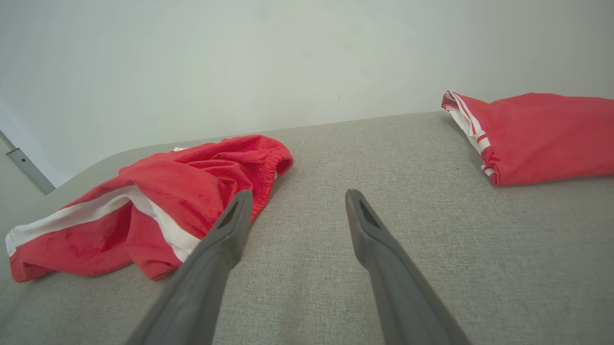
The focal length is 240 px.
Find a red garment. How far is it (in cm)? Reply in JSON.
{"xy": [139, 221], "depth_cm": 20.8}
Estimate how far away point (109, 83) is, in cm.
65.0
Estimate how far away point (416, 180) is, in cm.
23.7
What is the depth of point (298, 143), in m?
0.361
